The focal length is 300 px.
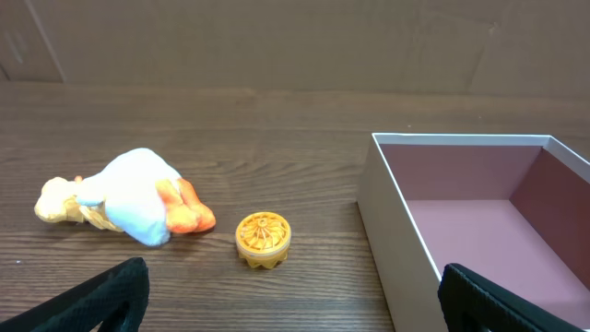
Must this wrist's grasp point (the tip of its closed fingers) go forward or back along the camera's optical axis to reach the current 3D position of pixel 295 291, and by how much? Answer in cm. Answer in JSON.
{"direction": "forward", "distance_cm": 16.2}

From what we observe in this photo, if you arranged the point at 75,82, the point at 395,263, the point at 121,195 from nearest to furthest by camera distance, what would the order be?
the point at 395,263 → the point at 121,195 → the point at 75,82

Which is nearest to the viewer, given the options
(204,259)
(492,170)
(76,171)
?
(204,259)

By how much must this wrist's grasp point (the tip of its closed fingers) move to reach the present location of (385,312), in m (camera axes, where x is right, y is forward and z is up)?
(0.075, 0.151, -0.086)

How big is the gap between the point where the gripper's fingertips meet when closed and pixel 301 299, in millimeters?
175

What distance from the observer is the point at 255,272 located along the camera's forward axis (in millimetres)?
270

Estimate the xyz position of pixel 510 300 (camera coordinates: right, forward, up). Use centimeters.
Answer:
(4.9, 6.9, -3.1)

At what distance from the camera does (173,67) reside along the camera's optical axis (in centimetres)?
57.3

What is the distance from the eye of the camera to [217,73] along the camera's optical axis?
22.88 inches

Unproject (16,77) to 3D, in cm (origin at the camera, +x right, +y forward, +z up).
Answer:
(-54.9, 58.0, 17.7)

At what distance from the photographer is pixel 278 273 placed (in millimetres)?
270

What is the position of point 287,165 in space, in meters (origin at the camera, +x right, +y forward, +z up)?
(-0.012, 0.400, 0.003)

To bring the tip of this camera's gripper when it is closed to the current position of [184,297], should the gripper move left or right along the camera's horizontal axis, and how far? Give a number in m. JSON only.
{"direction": "left", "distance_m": 0.092}

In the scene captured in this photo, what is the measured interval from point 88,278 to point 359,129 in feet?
1.30

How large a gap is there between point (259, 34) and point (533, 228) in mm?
497

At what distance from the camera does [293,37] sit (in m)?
0.54

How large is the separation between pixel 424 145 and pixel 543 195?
14.3 centimetres

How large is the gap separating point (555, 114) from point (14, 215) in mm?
836

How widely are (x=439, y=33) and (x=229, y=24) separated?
381mm

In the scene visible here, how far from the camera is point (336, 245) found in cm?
29.8

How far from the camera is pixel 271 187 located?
0.36 meters

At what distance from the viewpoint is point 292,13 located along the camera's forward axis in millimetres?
520

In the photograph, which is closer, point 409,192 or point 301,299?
point 301,299

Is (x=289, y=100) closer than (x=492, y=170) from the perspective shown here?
No

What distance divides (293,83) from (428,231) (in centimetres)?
39.5

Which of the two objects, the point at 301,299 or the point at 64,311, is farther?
the point at 301,299

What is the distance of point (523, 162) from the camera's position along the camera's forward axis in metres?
0.32
